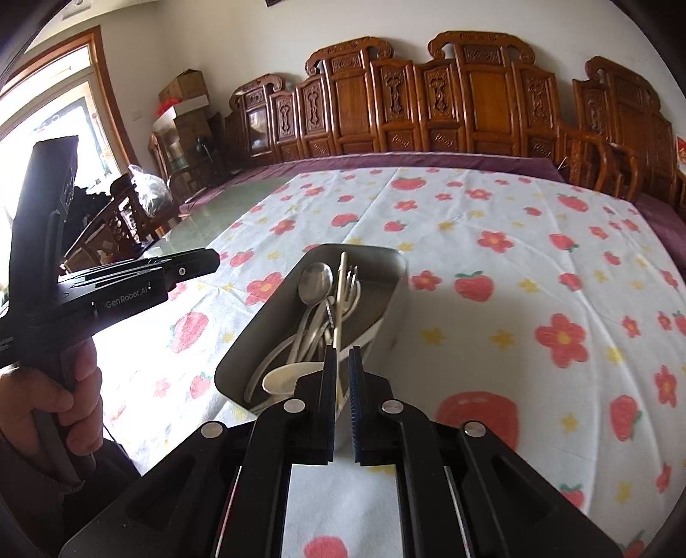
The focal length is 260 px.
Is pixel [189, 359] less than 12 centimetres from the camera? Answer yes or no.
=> No.
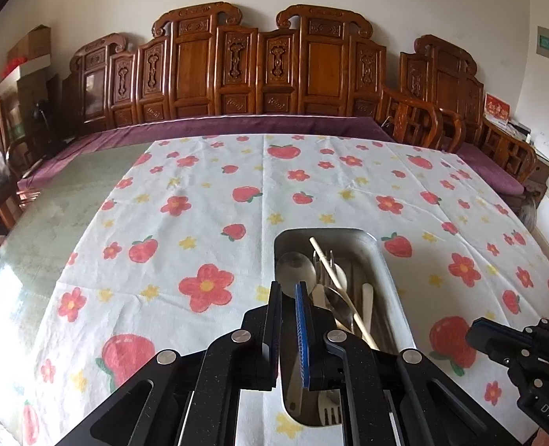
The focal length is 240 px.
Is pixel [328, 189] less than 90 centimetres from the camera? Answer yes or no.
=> Yes.
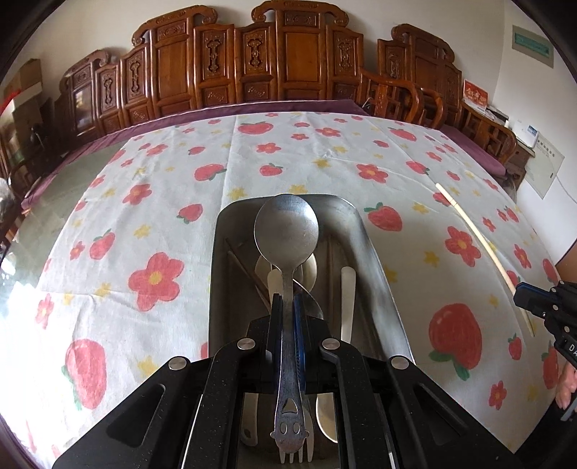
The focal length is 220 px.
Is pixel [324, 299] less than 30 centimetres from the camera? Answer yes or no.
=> Yes.
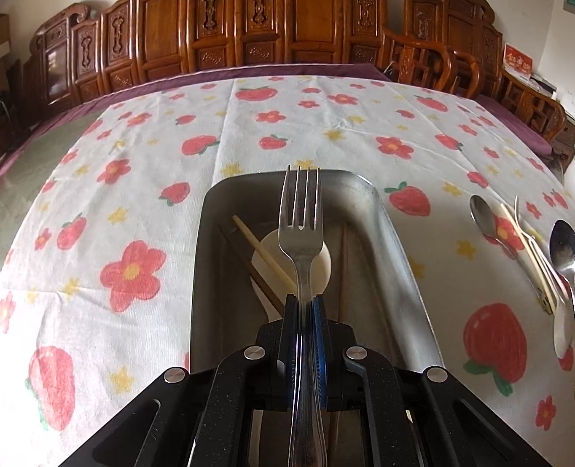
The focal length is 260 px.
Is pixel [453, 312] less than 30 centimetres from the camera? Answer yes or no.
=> Yes.
